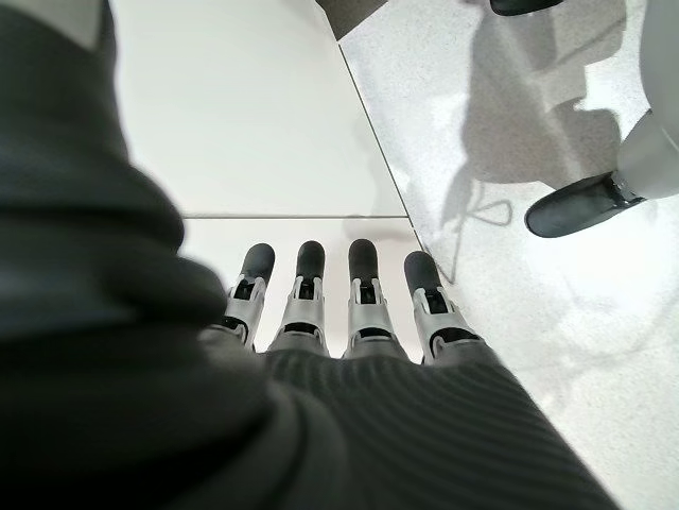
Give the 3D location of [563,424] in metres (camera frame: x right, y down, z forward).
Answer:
(0.370, 0.245, 0.458)

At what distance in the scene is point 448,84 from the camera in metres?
0.508

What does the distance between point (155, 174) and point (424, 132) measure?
48.3 cm

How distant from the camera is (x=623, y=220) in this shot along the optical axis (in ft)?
1.331

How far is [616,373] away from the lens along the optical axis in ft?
1.376

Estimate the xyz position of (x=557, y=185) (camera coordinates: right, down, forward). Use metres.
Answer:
(0.345, -0.102, 0.442)

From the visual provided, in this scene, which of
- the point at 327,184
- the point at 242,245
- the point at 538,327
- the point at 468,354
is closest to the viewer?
the point at 468,354

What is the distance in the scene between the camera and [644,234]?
39.5 centimetres

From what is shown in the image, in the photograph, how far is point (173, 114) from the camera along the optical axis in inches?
7.82

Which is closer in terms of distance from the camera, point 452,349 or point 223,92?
point 452,349

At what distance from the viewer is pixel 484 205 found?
0.493m

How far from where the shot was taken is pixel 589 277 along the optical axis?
0.430 m

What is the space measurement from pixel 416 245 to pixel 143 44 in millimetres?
382

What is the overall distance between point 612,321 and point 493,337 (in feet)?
0.485

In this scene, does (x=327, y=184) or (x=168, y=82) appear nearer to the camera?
(x=168, y=82)

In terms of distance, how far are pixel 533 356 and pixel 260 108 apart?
50.8 centimetres

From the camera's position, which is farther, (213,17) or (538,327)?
(538,327)

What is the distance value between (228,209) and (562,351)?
511 mm

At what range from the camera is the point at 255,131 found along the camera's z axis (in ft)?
0.850

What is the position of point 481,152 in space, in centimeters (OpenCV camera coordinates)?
(26.3, -16.4, 49.0)

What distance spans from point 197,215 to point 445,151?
1.520 feet

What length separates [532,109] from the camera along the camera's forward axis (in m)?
0.450

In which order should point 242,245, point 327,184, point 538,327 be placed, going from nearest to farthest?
1. point 242,245
2. point 327,184
3. point 538,327
